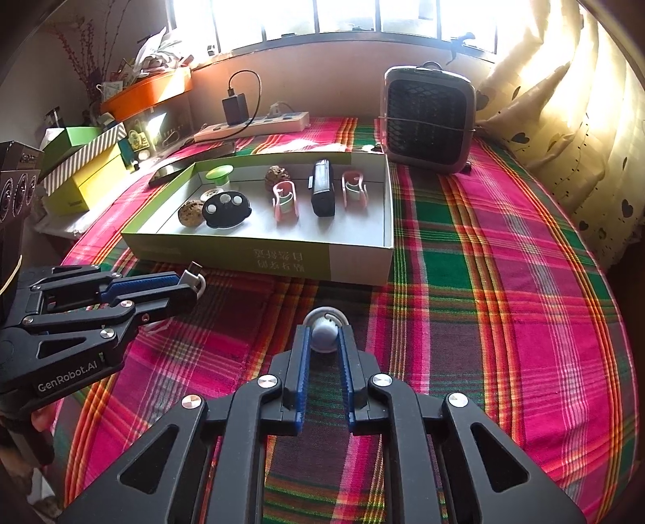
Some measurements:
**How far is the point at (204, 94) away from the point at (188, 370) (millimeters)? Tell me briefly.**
They're about 714 mm apart.

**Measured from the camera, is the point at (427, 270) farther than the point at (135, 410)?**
Yes.

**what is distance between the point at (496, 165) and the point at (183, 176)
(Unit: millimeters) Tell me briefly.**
About 468 mm apart.

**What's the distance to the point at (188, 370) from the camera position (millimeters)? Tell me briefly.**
Depth: 132 mm.

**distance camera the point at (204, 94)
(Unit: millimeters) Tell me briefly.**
It's about 511 mm away.

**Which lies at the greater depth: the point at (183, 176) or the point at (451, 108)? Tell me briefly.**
Probably the point at (183, 176).

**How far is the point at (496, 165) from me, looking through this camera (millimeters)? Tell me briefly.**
Looks like 310 mm.

